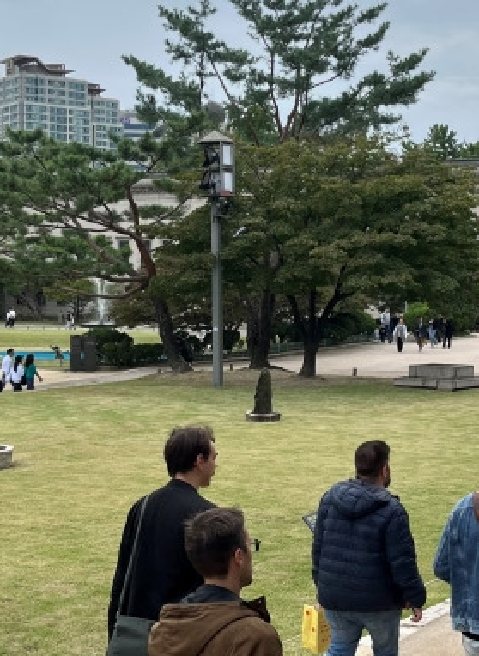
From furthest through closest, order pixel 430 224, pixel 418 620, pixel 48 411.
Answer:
pixel 430 224, pixel 48 411, pixel 418 620

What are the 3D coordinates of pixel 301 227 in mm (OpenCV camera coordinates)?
(1870, -3017, 35816)

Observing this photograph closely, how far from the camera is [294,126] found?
6086 cm

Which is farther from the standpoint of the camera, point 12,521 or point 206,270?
point 206,270

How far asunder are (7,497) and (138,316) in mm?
28749

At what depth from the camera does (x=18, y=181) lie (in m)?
36.5

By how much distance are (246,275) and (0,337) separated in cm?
3048

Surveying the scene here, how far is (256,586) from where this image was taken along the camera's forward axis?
11.2 metres

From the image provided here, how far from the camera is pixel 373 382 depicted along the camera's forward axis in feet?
118

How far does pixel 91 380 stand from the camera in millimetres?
39620

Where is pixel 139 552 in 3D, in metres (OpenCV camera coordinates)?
(-0.45, 1.01, 5.28)

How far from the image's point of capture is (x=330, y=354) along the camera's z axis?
5023 centimetres

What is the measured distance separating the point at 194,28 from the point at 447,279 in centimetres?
2837

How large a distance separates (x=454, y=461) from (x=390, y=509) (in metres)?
13.8

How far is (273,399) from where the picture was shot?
3084 cm

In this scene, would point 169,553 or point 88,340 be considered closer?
point 169,553

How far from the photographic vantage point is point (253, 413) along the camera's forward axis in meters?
26.0

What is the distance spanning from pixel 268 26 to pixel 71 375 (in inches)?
924

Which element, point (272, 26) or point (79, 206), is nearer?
point (79, 206)

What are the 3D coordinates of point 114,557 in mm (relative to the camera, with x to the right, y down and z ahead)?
(-1355, 2477, 12655)

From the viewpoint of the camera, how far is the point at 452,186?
119 feet

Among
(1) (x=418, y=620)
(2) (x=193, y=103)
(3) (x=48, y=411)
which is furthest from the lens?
(2) (x=193, y=103)

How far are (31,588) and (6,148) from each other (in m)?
29.4
